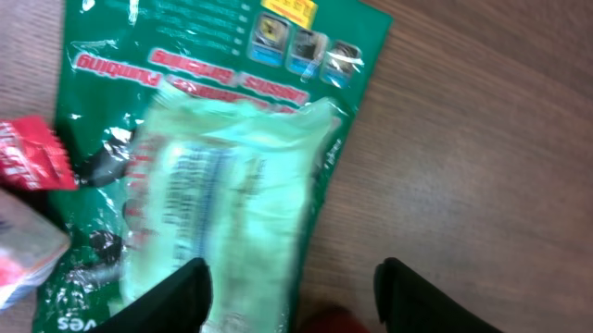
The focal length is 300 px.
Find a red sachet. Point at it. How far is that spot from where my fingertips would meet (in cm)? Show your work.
Where the fingertips would meet: at (294, 273), depth ≈ 9.5 cm
Red sachet: at (35, 169), depth ≈ 12.1 cm
Forward = object depth − fingertip depth = 12.1 − 9.5 = 2.6 cm
Right of the fingertips ≈ -10.6 cm
Down from the fingertips ≈ -3.3 cm
Total distance = √(forward² + right² + down²) = √(2.6² + (-10.6)² + (-3.3)²) = 11.4 cm
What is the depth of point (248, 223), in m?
0.143
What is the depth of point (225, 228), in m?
0.142
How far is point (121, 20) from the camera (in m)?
0.119
